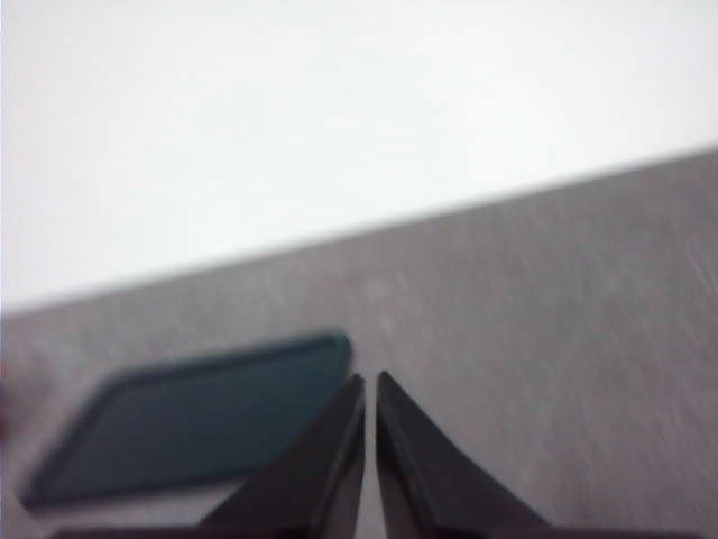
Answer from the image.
Query: Give the two-axis move, ignoring depth, that centers the gripper on the dark tray at pixel [192, 417].
[A] right: 151 mm; up: 205 mm [B] right: 151 mm; down: 205 mm [C] left: 151 mm; down: 205 mm [D] left: 151 mm; up: 205 mm
Result: [C]
Query: would 500 mm of forward travel leave the gripper short of the dark tray at pixel [192, 417]
[A] Yes [B] No
Result: [B]
